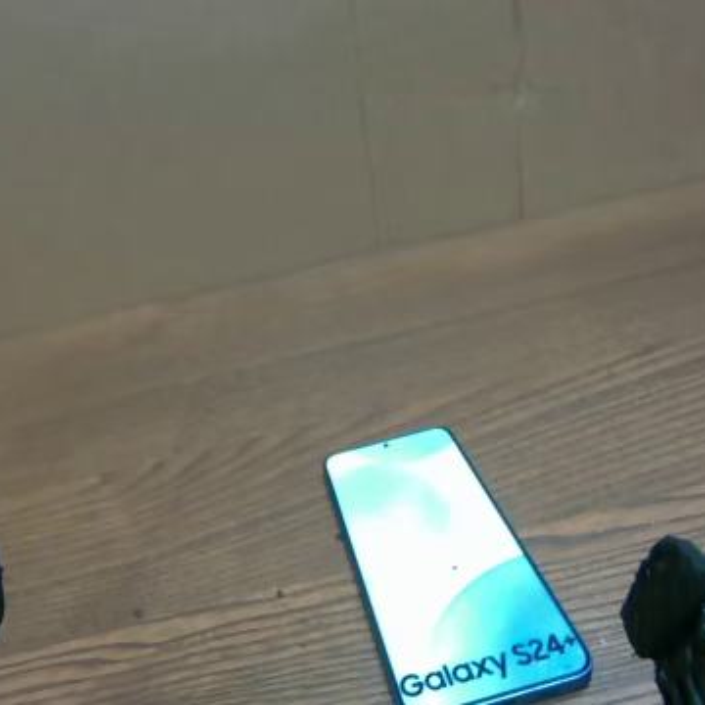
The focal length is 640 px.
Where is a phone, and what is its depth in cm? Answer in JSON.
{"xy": [482, 645], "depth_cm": 24.8}
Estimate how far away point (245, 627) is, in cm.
28.6
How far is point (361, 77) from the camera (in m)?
0.56
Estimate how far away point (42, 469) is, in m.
0.42
